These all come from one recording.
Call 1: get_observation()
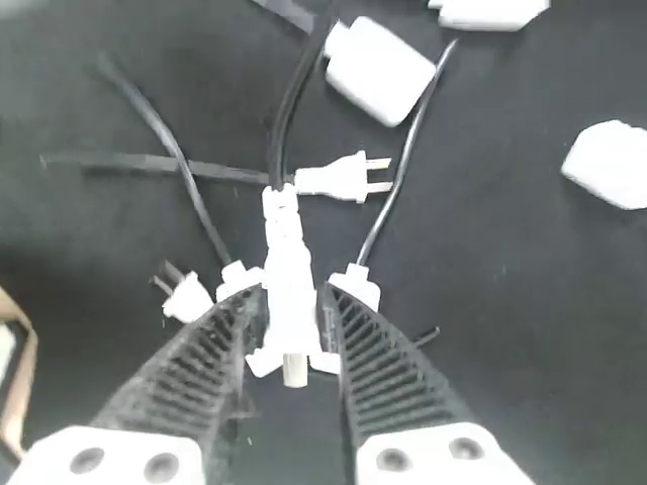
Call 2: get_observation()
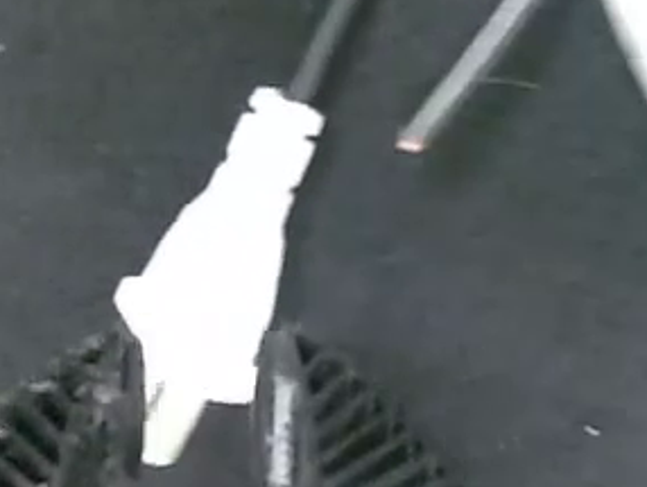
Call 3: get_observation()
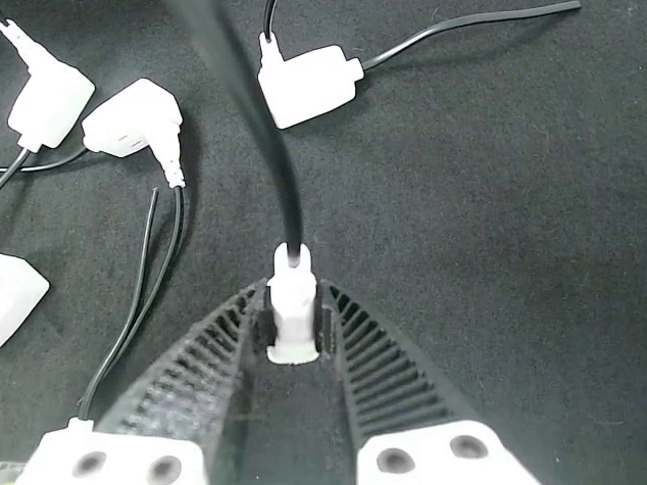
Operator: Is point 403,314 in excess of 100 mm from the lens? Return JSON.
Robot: {"value": true}
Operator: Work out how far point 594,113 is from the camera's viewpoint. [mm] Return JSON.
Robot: {"value_mm": 242}
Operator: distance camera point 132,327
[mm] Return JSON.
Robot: {"value_mm": 253}
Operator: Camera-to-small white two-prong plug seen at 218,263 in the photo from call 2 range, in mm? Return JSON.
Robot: {"value_mm": 134}
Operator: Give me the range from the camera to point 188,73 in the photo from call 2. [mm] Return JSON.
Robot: {"value_mm": 135}
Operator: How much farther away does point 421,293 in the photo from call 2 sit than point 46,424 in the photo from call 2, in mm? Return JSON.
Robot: {"value_mm": 43}
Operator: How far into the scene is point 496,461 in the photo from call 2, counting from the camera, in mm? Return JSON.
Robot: {"value_mm": 167}
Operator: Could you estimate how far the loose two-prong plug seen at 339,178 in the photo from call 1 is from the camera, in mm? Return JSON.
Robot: {"value_mm": 250}
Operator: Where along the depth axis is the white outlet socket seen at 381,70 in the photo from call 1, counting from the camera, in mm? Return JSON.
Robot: {"value_mm": 240}
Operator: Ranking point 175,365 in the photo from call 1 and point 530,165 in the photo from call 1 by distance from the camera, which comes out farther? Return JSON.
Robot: {"value": "point 530,165 in the photo from call 1"}
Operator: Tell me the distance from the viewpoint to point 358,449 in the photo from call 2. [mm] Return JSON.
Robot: {"value_mm": 108}
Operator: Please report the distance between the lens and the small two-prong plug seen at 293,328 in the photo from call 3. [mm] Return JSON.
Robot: {"value_mm": 129}
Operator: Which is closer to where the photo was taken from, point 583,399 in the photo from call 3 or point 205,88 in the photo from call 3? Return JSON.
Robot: {"value": "point 583,399 in the photo from call 3"}
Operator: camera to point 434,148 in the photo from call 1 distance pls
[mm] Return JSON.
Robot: {"value_mm": 265}
